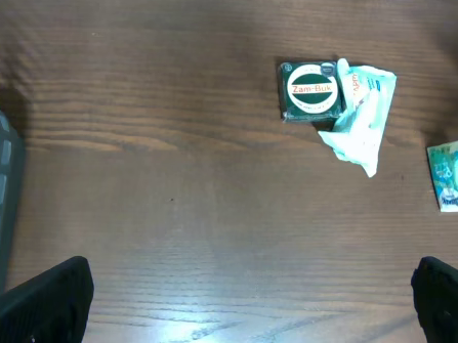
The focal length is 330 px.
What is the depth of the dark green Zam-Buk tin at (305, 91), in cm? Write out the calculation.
True span ≈ 6.5 cm
Edges: (279, 92), (339, 91)
Span in pixels = √((339 - 279)² + (92 - 91)²) = 60 px
Depth = focal length × true span / span in pixels = 330 × 6.5 / 60 = 35.8 cm
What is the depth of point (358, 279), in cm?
36.0
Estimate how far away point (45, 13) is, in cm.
37.4
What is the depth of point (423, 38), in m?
0.41
